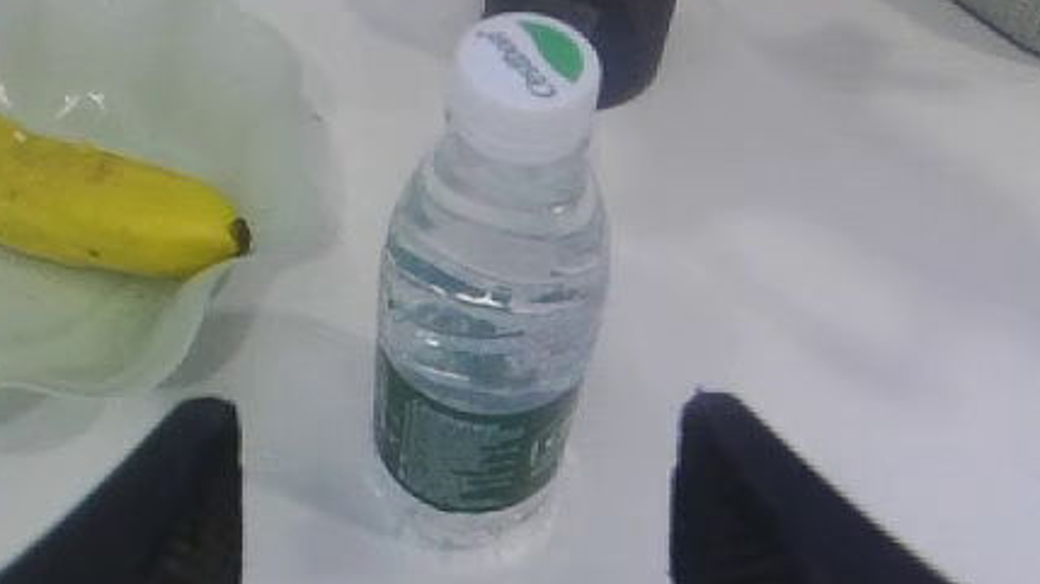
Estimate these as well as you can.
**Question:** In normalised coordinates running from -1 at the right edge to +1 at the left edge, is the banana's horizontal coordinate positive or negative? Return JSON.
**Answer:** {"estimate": "positive"}

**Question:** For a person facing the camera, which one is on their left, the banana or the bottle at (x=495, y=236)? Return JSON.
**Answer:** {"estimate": "the bottle"}

